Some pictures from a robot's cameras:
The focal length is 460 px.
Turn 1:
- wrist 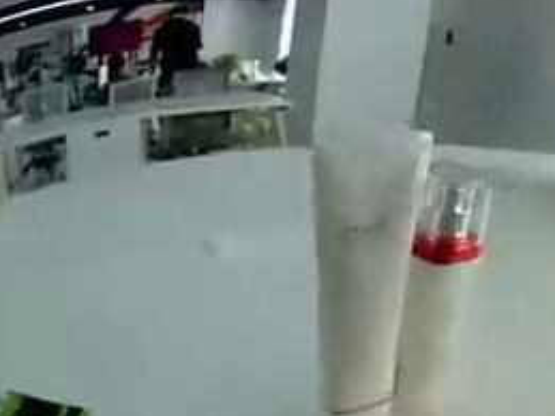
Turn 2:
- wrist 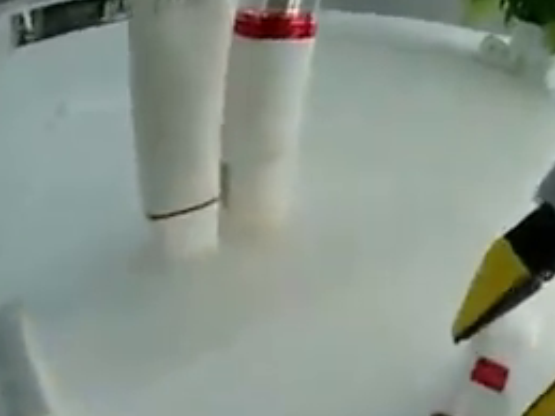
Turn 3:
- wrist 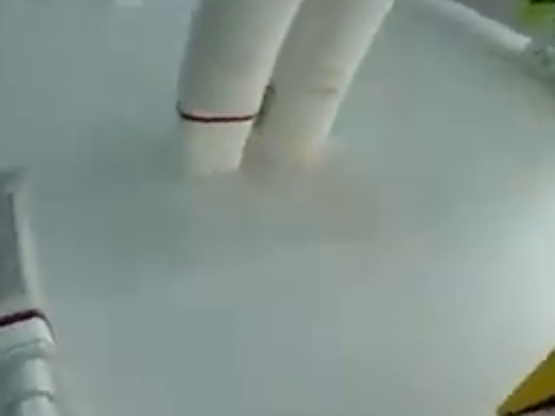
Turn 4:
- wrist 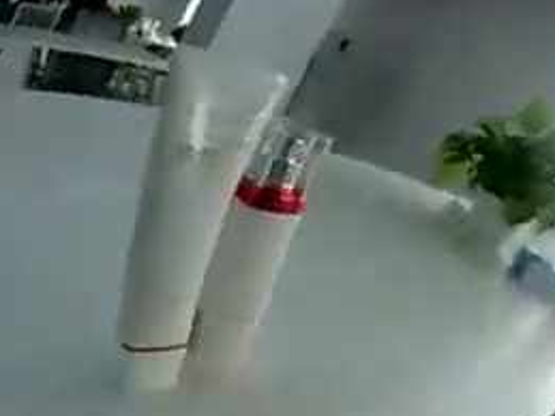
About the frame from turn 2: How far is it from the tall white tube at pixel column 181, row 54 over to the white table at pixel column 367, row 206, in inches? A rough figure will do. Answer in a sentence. The white table at pixel column 367, row 206 lies at a distance from the tall white tube at pixel column 181, row 54 of about 7 inches.
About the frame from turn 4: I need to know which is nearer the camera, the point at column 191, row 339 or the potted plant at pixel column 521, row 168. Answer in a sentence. The nearer to the camera, of the point at column 191, row 339 and the potted plant at pixel column 521, row 168, is the point at column 191, row 339.
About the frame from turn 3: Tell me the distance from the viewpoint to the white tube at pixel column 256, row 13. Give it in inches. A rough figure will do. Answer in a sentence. The scene depth at the white tube at pixel column 256, row 13 is 7 inches.
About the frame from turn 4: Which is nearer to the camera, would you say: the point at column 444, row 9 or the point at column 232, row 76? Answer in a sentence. Checking the point at column 444, row 9 against the point at column 232, row 76, the one with less depth is the point at column 232, row 76.
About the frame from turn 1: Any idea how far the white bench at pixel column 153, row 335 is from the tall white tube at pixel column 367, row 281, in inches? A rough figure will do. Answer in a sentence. Measured point to point, the white bench at pixel column 153, row 335 and the tall white tube at pixel column 367, row 281 are 10 inches apart.
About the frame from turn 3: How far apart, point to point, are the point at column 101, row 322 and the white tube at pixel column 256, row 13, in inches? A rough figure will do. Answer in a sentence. The segment joining the point at column 101, row 322 and the white tube at pixel column 256, row 13 has a length of 5 inches.
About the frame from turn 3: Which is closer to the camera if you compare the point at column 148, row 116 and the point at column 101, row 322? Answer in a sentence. Weighing the point at column 148, row 116 against the point at column 101, row 322 for camera distance, the nearer is the point at column 101, row 322.
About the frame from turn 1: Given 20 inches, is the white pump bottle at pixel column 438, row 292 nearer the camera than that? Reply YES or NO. YES
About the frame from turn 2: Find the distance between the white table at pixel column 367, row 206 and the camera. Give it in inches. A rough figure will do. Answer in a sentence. The camera sees the white table at pixel column 367, row 206 at a depth of 12 inches.
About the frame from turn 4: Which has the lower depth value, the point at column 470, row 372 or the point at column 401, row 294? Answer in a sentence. Of the point at column 470, row 372 and the point at column 401, row 294, the lower depth value goes to the point at column 470, row 372.
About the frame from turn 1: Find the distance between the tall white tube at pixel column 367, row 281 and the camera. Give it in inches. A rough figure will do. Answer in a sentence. The distance between the lens and the tall white tube at pixel column 367, row 281 is 8 inches.
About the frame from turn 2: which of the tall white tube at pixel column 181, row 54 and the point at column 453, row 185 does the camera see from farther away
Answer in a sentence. In terms of distance to the camera, between the tall white tube at pixel column 181, row 54 and the point at column 453, row 185 the larger belongs to the point at column 453, row 185.
